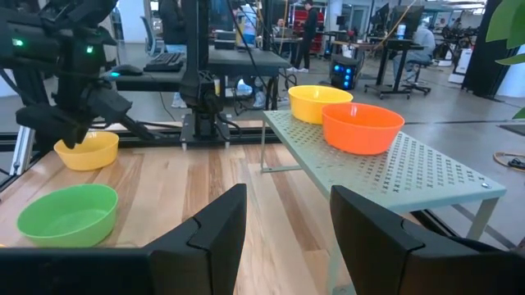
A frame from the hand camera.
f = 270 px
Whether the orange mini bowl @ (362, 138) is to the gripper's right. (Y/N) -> Y
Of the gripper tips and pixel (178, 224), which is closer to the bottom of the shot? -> pixel (178, 224)
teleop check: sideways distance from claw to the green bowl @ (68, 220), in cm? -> 31.9 left
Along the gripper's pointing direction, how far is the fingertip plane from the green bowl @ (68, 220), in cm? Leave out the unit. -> 25.2
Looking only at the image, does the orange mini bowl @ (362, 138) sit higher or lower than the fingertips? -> higher
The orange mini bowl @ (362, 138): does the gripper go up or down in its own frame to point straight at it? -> down
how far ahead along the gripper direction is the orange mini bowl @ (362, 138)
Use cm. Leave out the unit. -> 24.2
